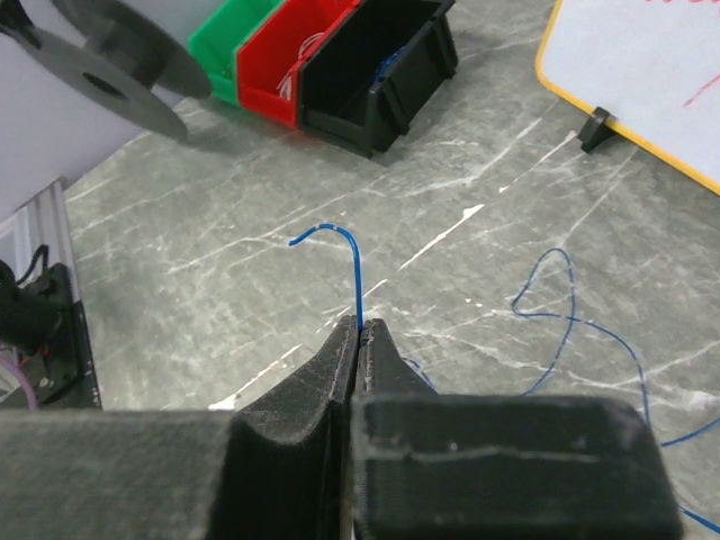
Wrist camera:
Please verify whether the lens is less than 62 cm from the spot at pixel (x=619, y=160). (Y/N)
Y
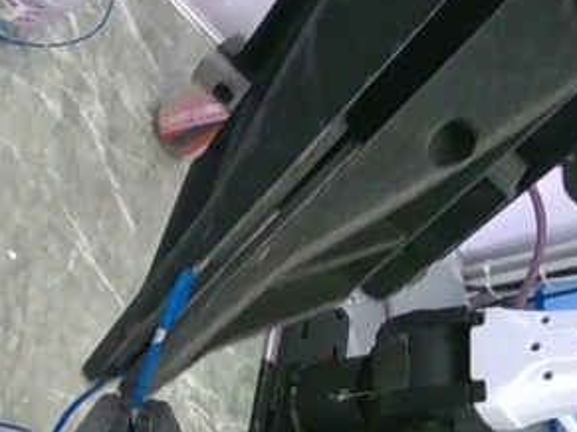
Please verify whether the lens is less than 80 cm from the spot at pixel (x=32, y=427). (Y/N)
Y
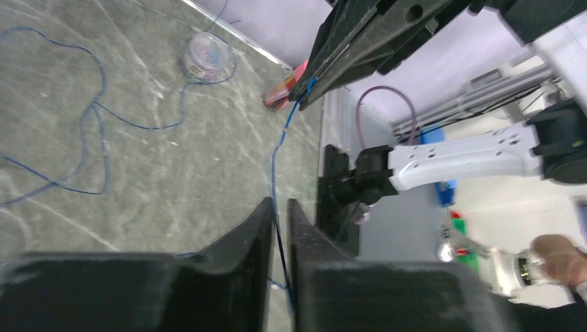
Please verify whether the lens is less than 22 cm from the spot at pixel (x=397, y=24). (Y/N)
Y
